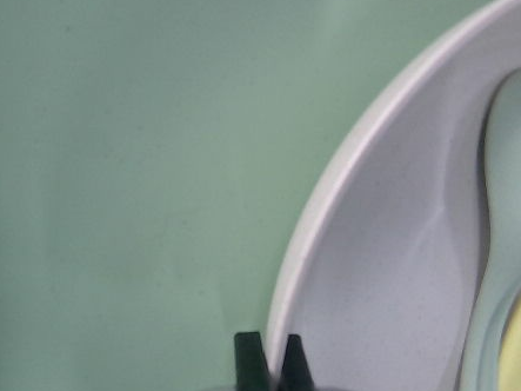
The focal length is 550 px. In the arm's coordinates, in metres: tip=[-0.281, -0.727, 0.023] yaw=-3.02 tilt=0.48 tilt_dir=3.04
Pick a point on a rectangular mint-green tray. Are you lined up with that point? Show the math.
Rectangular mint-green tray: pixel (91, 141)
Going straight down, the gripper lands at: (238, 339)
Gap right in the image: about -0.041 m
Gap up in the image: about 0.066 m
Image right, in the arm's axes = (cos(yaw), sin(yaw)) = (cos(-3.02), sin(-3.02)) = (-0.993, -0.121)
Image up, in the arm's axes = (-sin(yaw), cos(yaw)) = (0.121, -0.993)
Move = gap right * image right + gap up * image up = -0.041 * (-0.993, -0.121) + 0.066 * (0.121, -0.993) = (0.049, -0.061) m
New position = tip + move = (-0.281, -0.727) + (0.049, -0.061) = (-0.232, -0.788) m
Distance to move = sqrt(0.049^2 + (-0.061)^2) = 0.078 m
Lined up (within 0.02 m)? 0.078 >= 0.02, so no
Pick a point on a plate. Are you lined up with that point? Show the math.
Plate: pixel (380, 277)
Going straight down, the gripper lands at: (238, 339)
Gap right in the image: about 0.050 m
Gap up in the image: about 0.014 m
Image right, in the arm's axes = (cos(yaw), sin(yaw)) = (cos(-3.02), sin(-3.02)) = (-0.993, -0.121)
Image up, in the arm's axes = (-sin(yaw), cos(yaw)) = (0.121, -0.993)
Move = gap right * image right + gap up * image up = 0.050 * (-0.993, -0.121) + 0.014 * (0.121, -0.993) = (-0.048, -0.020) m
New position = tip + move = (-0.281, -0.727) + (-0.048, -0.020) = (-0.329, -0.747) m
Distance to move = sqrt((-0.048)^2 + (-0.020)^2) = 0.052 m
Lined up (within 0.02 m)? 0.052 >= 0.02, so no
